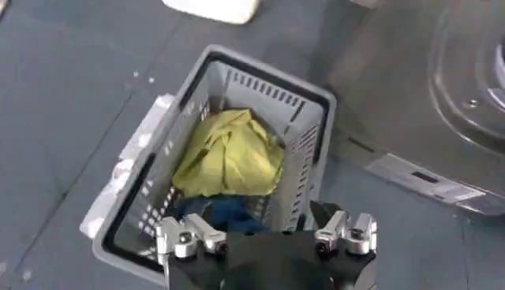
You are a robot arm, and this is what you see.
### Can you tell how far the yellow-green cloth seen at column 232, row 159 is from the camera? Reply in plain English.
From the look of it, the yellow-green cloth seen at column 232, row 159 is 0.561 m from the camera.

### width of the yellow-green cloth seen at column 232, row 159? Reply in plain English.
The estimated width of the yellow-green cloth seen at column 232, row 159 is 0.238 m.

